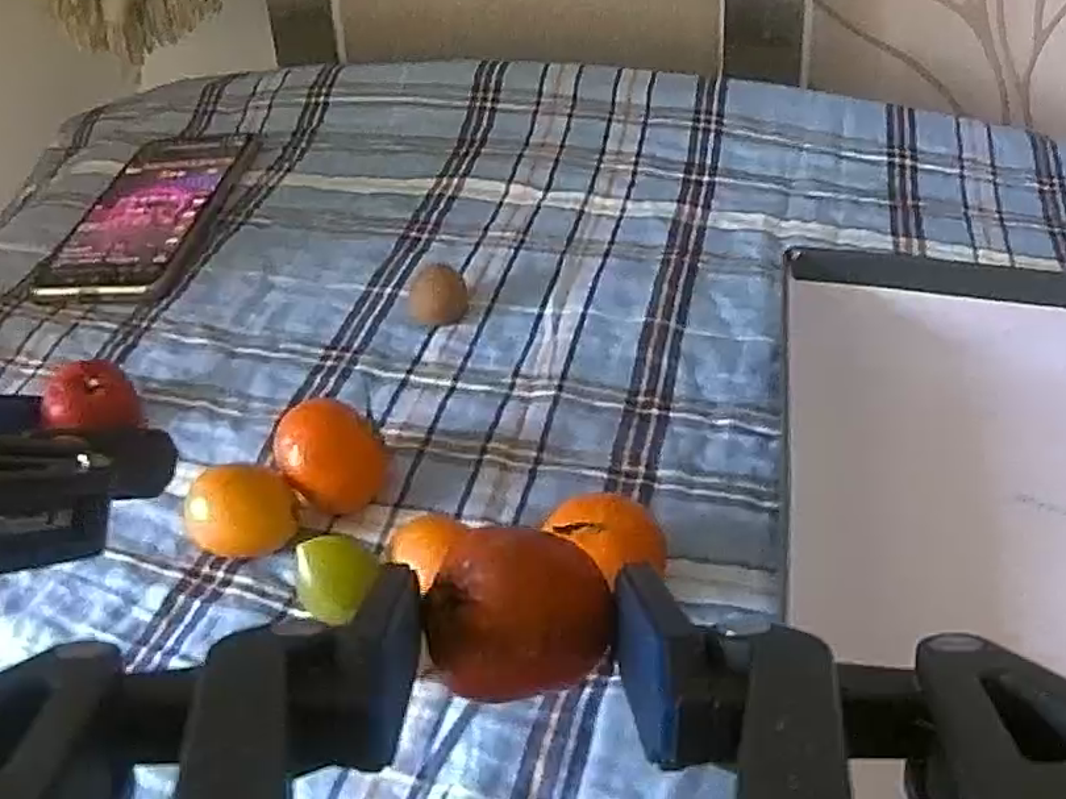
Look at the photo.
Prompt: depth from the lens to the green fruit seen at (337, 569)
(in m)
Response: ~0.276 m.

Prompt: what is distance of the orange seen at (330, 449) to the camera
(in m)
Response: ~0.309 m.

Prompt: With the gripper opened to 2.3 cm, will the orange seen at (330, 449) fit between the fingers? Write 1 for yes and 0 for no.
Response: 0

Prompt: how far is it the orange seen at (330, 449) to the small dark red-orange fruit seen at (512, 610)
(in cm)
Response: ~18.7 cm.

